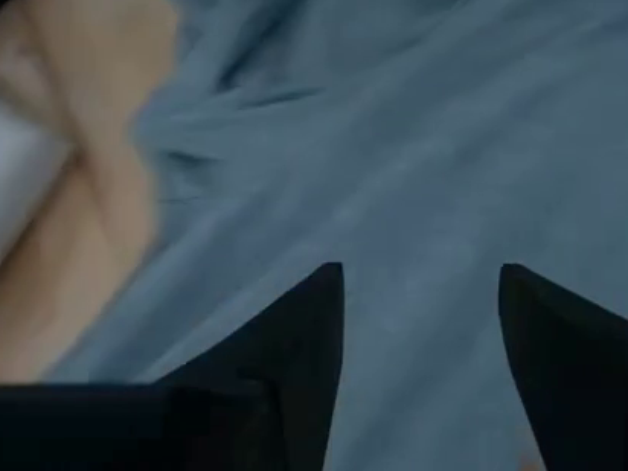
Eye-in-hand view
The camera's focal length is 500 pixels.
1. Find how much the grey cloth at (458,102) is above or below the end effector axis, per the wrist camera. (in cm) Roughly is fine. Write numbers in words.
up: two centimetres
2. Looking down the gripper's axis, how far ahead of the tips is the grey cloth at (458,102) (cm)? Roughly is fine. Write numbers in words.
fifteen centimetres
